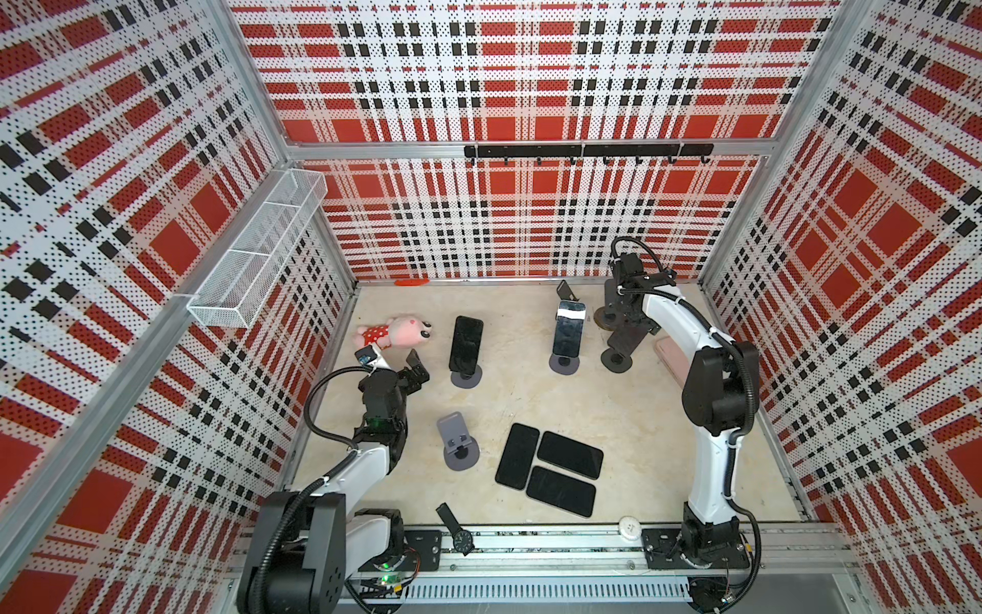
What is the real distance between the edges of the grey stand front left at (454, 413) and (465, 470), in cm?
14.8
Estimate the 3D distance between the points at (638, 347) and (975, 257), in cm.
57.1
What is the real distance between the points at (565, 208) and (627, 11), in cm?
46.0
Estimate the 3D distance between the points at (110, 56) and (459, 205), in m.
0.682
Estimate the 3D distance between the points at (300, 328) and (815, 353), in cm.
125.1
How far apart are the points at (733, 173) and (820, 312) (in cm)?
41.2
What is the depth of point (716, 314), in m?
1.204
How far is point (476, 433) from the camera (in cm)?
90.9
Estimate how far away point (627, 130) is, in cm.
89.8
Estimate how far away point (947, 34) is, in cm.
57.3
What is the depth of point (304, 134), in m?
0.894
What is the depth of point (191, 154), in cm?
66.2
